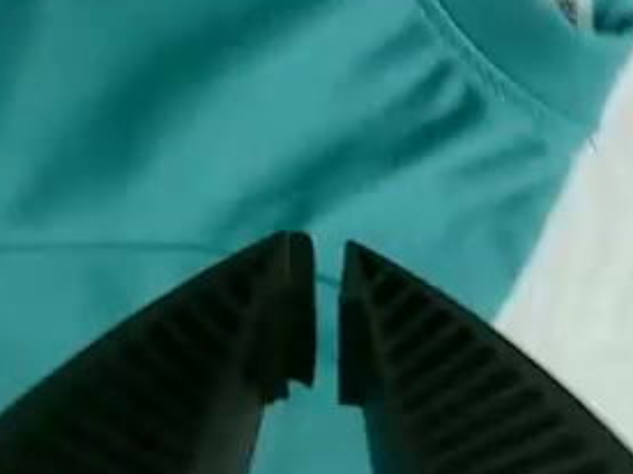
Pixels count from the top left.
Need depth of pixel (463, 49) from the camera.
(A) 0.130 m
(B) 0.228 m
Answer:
(B) 0.228 m
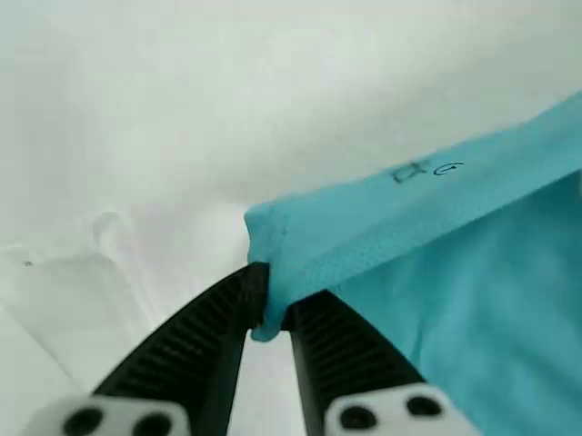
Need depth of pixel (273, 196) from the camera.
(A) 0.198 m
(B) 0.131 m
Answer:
(A) 0.198 m
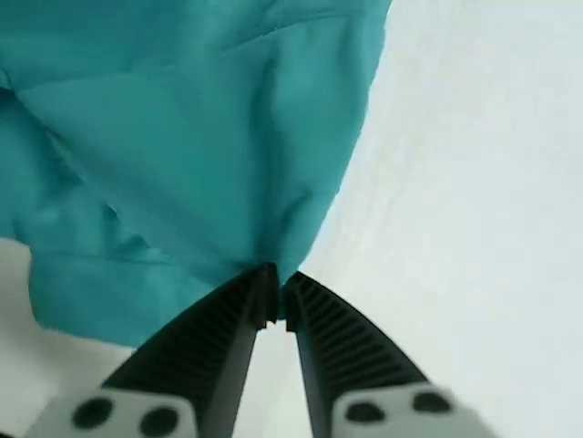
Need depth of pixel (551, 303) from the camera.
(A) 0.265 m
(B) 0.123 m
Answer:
(A) 0.265 m
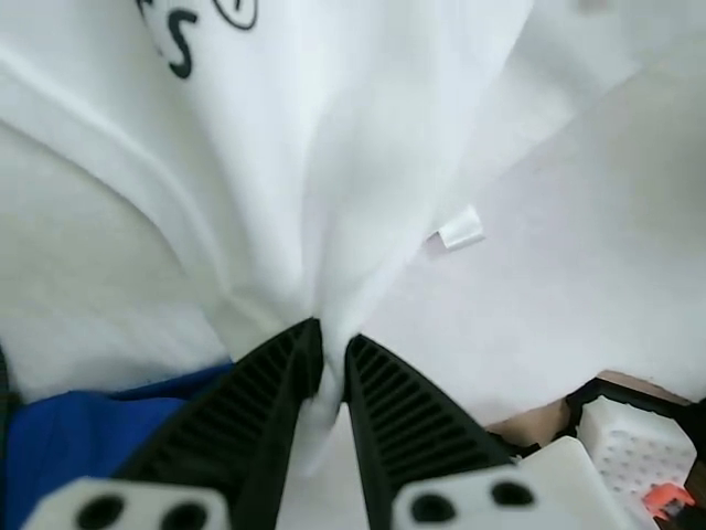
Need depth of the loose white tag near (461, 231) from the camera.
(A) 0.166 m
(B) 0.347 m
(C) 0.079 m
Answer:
(A) 0.166 m
